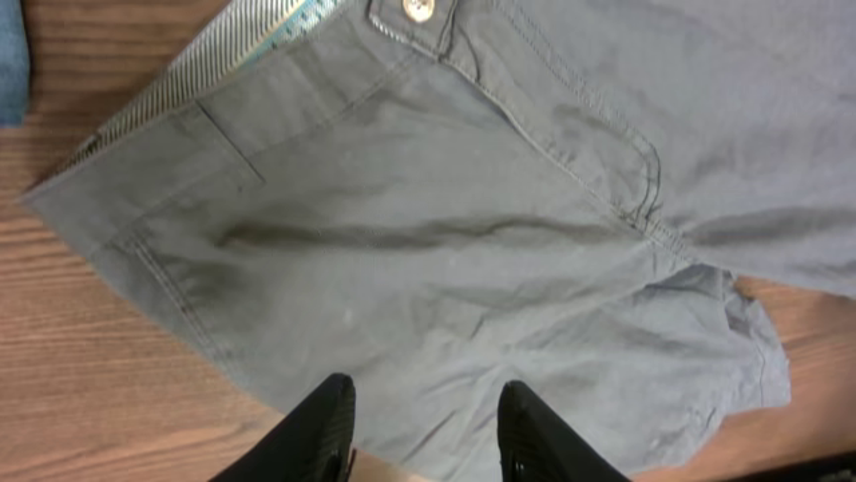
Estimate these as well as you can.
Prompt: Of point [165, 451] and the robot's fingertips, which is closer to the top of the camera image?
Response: the robot's fingertips

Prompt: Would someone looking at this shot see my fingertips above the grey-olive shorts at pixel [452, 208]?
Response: no

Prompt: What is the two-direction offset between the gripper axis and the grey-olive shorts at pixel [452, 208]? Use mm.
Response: 14 mm right and 25 mm down

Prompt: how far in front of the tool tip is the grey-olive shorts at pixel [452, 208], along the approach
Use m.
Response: 0.174 m

